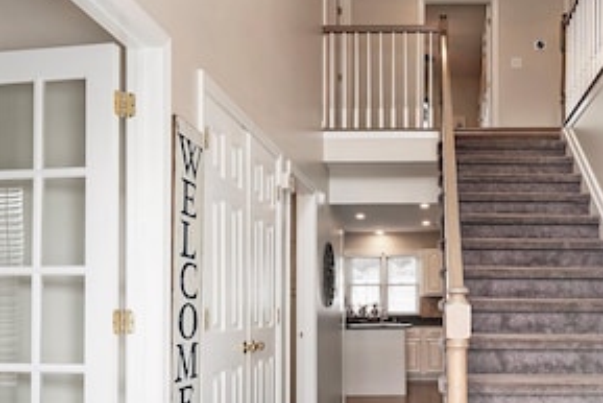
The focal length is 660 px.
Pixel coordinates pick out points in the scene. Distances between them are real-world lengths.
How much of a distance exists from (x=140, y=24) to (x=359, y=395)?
6141 mm

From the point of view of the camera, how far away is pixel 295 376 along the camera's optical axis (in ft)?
17.6

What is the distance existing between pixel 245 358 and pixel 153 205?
4.12ft

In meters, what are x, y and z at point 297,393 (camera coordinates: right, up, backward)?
(-0.03, -1.54, -5.27)

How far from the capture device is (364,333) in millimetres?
7842

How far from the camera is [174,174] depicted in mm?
2673

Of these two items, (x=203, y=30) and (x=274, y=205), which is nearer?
(x=203, y=30)

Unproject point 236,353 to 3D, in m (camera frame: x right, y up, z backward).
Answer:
(-0.31, -0.77, -3.37)

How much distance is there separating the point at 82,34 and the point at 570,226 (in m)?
3.32

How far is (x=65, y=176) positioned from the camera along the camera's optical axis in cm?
268

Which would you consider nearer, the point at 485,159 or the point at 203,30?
the point at 203,30

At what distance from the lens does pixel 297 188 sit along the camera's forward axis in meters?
5.29

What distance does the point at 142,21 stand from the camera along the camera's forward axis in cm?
251

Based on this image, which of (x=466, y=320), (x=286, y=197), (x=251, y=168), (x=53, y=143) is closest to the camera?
(x=466, y=320)

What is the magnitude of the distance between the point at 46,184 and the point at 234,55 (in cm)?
118

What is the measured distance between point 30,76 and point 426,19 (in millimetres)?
6921

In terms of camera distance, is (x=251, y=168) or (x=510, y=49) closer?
(x=251, y=168)

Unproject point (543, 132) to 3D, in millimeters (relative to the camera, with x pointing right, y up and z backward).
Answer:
(2233, 647, -5987)

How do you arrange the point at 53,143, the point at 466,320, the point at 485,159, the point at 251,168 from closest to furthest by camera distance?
the point at 466,320 → the point at 53,143 → the point at 251,168 → the point at 485,159

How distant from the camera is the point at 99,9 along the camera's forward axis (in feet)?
7.67

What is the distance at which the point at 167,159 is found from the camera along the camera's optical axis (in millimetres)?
2637

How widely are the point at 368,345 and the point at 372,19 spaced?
13.1 ft

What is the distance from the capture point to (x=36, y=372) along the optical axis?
2.60m
